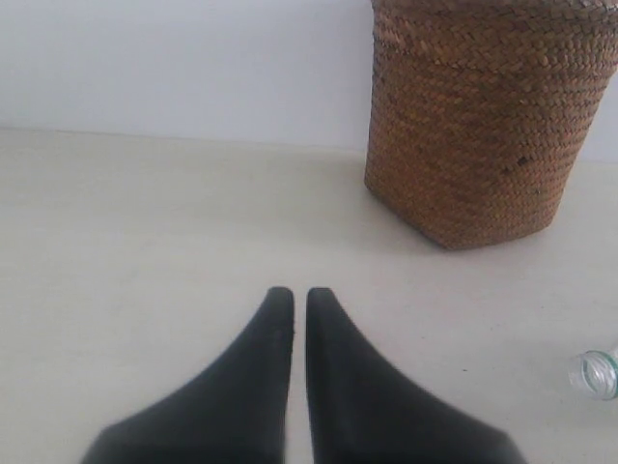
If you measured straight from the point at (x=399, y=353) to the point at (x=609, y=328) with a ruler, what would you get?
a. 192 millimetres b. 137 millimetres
a
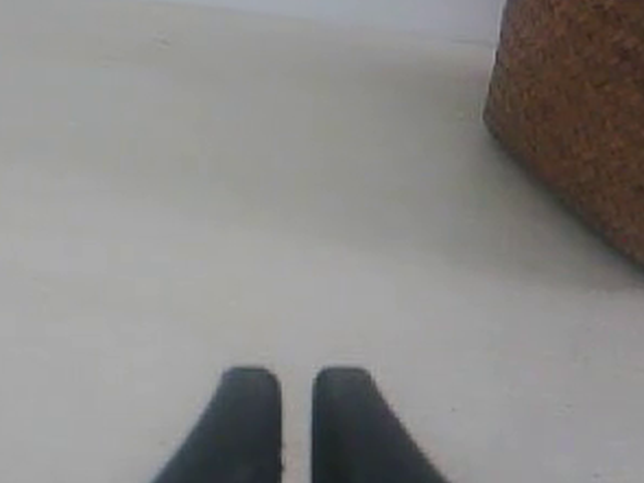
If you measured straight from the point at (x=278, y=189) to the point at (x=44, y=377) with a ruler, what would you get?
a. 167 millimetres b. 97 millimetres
a
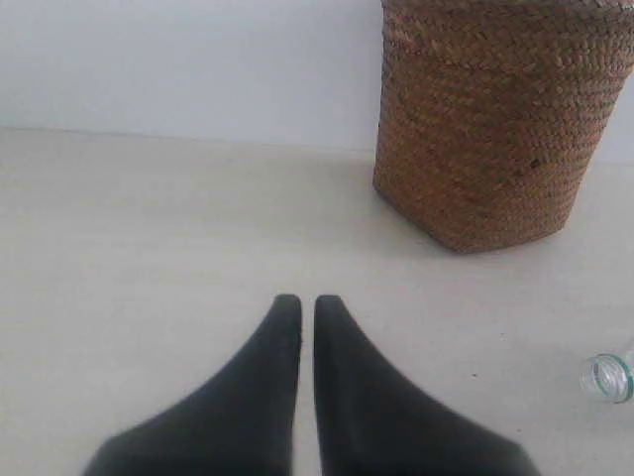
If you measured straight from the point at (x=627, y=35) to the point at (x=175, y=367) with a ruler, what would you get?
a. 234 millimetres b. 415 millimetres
b
